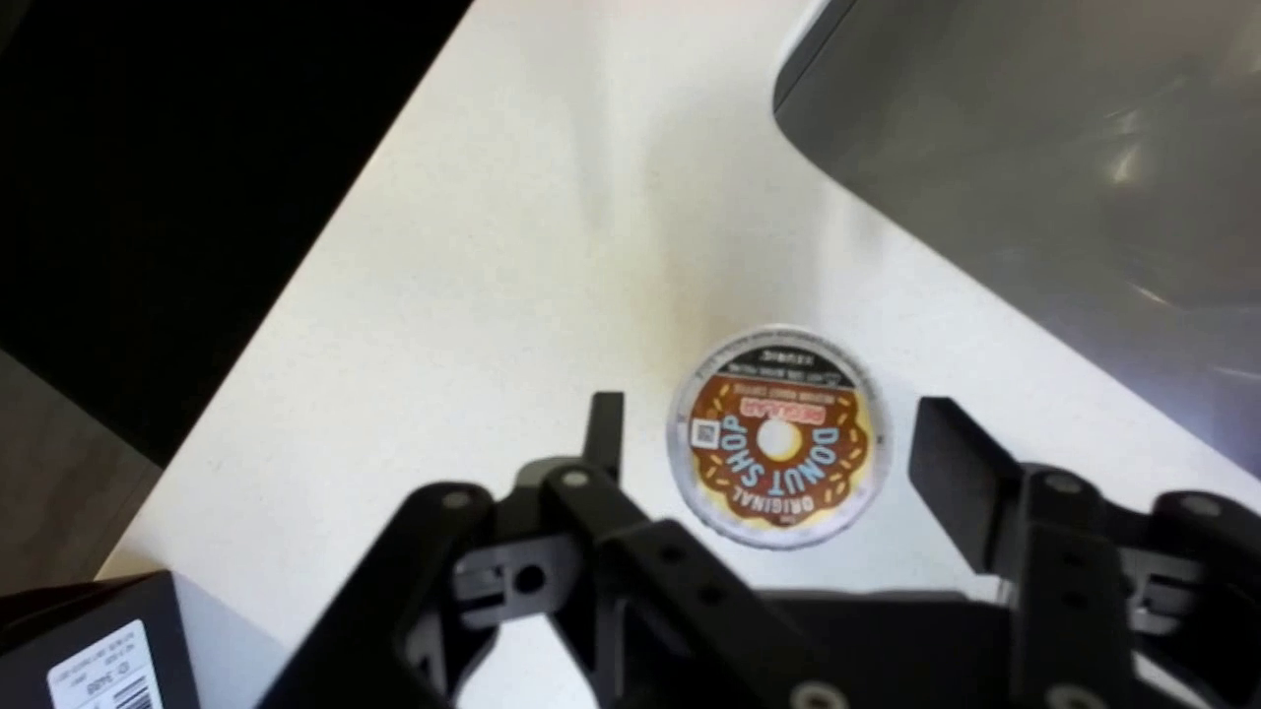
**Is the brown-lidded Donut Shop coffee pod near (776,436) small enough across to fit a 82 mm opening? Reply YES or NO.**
YES.

